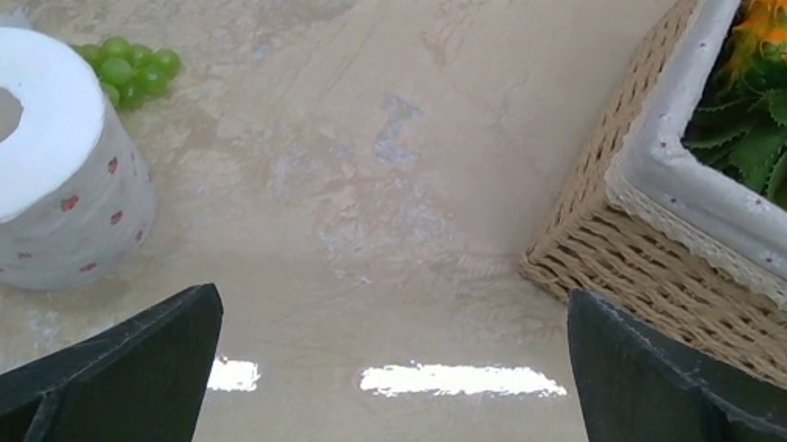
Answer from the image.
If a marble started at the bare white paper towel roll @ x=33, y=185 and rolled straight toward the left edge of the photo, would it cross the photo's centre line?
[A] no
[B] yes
[A] no
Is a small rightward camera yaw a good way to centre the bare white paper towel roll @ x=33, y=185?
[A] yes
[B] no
[B] no
